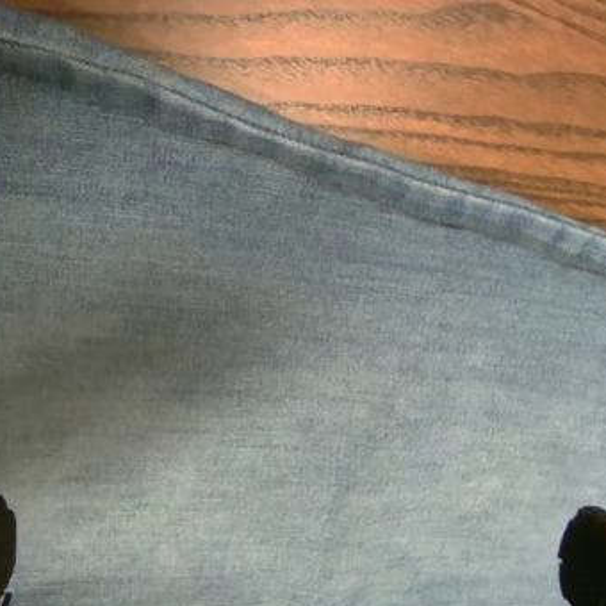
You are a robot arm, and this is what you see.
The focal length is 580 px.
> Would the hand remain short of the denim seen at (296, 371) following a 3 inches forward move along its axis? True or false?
True
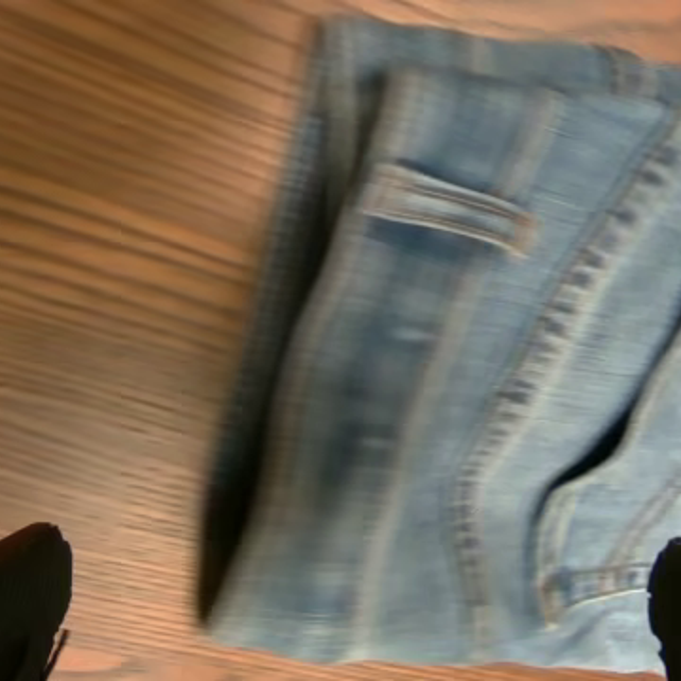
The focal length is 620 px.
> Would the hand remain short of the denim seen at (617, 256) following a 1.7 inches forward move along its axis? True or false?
True
